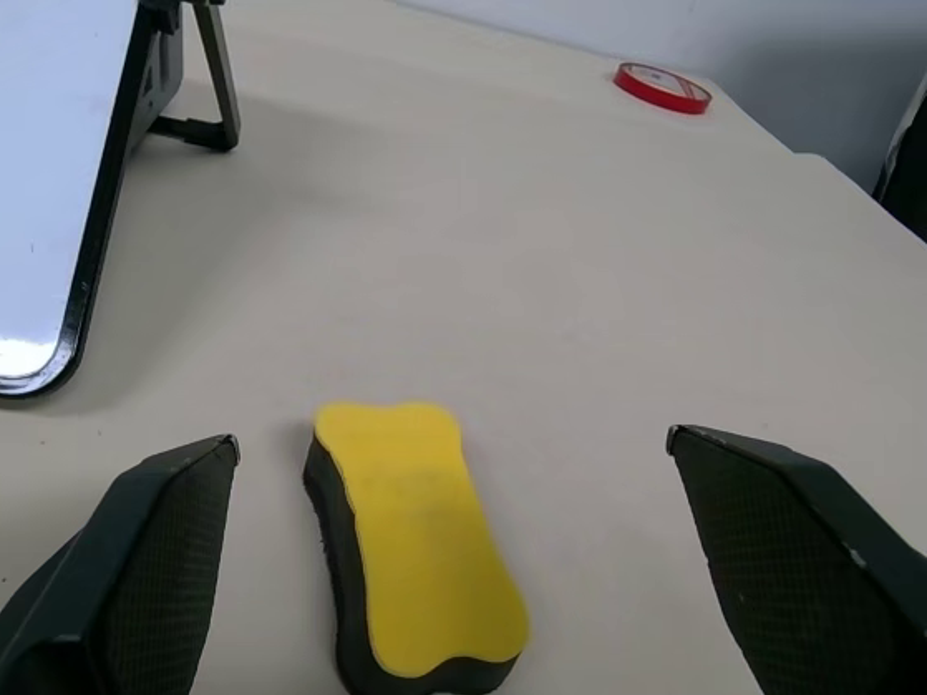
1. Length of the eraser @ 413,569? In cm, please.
6.5 cm
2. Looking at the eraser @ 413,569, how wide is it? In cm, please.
3.5 cm
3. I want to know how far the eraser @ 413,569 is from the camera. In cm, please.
12.7 cm
